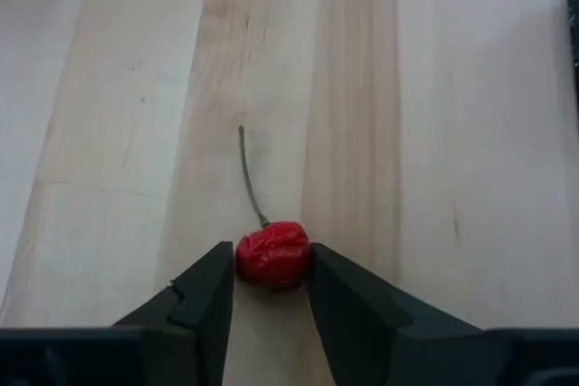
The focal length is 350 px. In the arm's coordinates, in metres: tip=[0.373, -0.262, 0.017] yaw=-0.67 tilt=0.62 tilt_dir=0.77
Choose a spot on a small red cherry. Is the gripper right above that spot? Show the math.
Small red cherry: pixel (270, 255)
Going straight down, the gripper lands at: (270, 256)
Error right in the image ≈ -0.002 m
Error up in the image ≈ -0.001 m
Image right, in the arm's axes = (cos(yaw), sin(yaw)) = (cos(-0.67), sin(-0.67)) = (0.784, -0.621)
Image up, in the arm's axes = (-sin(yaw), cos(yaw)) = (0.621, 0.784)
Move = error right × image right + error up × image up = -0.002 × (0.784, -0.621) + (-0.001) × (0.621, 0.784) = (-0.002, 0.000) m
Target = tip + move = (0.373, -0.262) + (-0.002, 0.000) = (0.371, -0.262) m
Distance to move = √((-0.002)² + 0.000²) = 0.002 m
Lined up (within 0.02 m)? 0.002 < 0.02, so yes
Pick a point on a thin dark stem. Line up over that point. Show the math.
Thin dark stem: pixel (250, 183)
Going straight down, the gripper lands at: (270, 256)
Error right in the image ≈ -0.006 m
Error up in the image ≈ 0.024 m
Image right, in the arm's axes = (cos(yaw), sin(yaw)) = (cos(-0.67), sin(-0.67)) = (0.784, -0.621)
Image up, in the arm's axes = (-sin(yaw), cos(yaw)) = (0.621, 0.784)
Move = error right × image right + error up × image up = -0.006 × (0.784, -0.621) + 0.024 × (0.621, 0.784) = (0.010, 0.023) m
Target = tip + move = (0.373, -0.262) + (0.010, 0.023) = (0.383, -0.239) m
Distance to move = √(0.010² + 0.023²) = 0.025 m
Lined up already (within 0.02 m)? 0.025 ≥ 0.02, so no
